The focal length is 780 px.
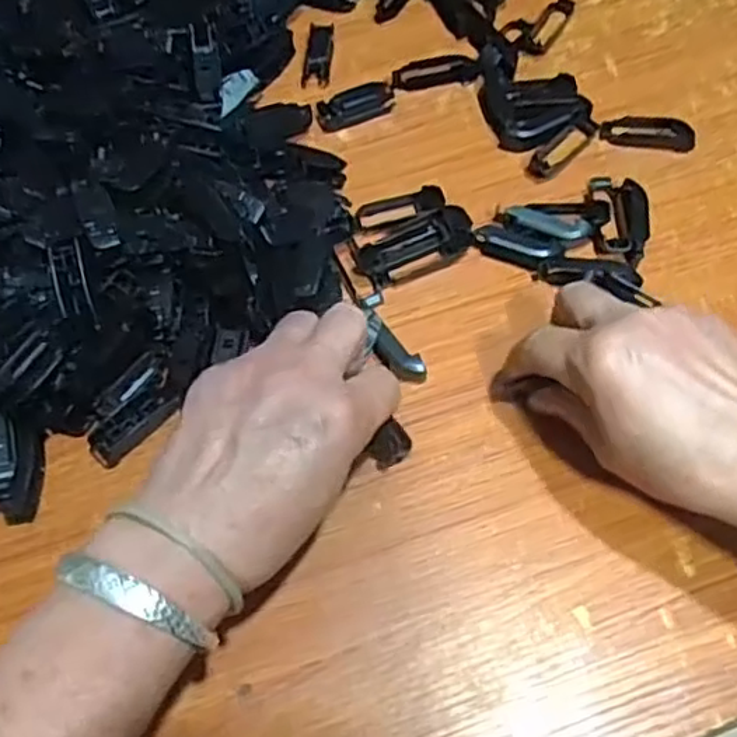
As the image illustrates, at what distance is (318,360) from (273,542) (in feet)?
0.253

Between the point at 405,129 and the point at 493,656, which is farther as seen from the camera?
the point at 405,129

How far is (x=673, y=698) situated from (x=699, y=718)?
1.3 cm

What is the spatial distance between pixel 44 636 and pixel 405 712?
162 millimetres

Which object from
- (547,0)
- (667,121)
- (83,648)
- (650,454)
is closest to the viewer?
(83,648)

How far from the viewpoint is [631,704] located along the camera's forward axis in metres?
0.346

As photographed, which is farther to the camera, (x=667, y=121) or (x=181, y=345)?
(x=667, y=121)

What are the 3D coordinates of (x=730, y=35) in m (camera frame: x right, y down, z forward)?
(0.245, -0.225, 0.529)

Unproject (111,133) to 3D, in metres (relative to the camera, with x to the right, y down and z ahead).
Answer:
(-0.139, -0.127, 0.424)

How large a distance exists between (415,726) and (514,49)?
16.16 inches

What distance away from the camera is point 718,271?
1.457 ft

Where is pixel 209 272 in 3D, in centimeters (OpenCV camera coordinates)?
(-8.6, -5.2, 42.1)

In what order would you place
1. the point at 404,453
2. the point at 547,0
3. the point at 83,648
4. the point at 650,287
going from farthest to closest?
the point at 547,0
the point at 650,287
the point at 404,453
the point at 83,648

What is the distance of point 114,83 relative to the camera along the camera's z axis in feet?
1.461

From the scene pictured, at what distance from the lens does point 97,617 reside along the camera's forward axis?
0.270 m

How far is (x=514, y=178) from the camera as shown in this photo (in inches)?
18.80

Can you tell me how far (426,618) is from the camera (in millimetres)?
365

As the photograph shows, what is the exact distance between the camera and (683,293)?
0.440m

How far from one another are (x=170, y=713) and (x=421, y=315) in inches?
9.22

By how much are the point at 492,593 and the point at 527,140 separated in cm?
27.8

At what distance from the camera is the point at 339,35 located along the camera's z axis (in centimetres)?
53.4

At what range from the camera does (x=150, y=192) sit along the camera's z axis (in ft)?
1.349

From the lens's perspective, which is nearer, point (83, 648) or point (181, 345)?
point (83, 648)
